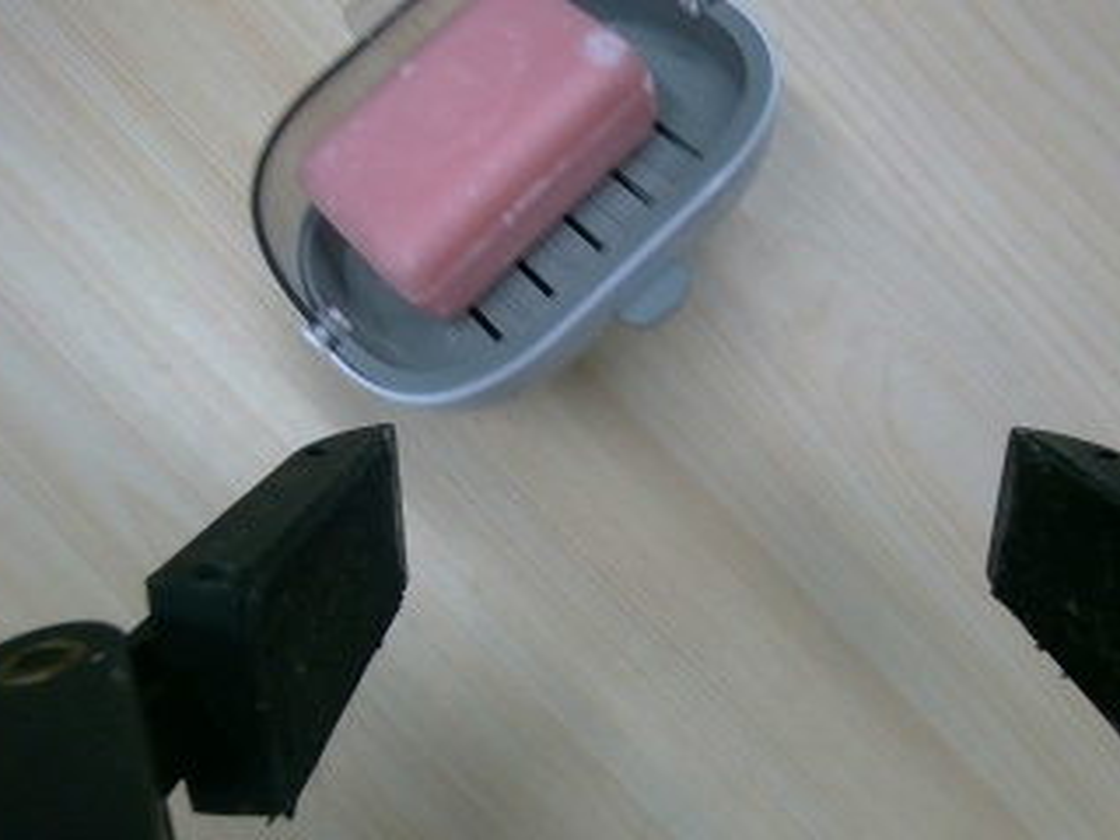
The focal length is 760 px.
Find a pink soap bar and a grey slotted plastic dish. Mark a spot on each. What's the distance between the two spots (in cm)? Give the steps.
Pink soap bar: at (477, 145), depth ≈ 17.5 cm
Grey slotted plastic dish: at (715, 159), depth ≈ 19.1 cm
Gap across the image ≈ 5.7 cm
Depth gap = 19.1 - 17.5 = 1.6 cm
Straight-line distance = √(gap across the image² + depth gap²) = √(5.7² + 1.6²) = 5.9 cm
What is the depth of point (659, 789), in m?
0.231
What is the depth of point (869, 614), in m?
0.236
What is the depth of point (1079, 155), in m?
0.241
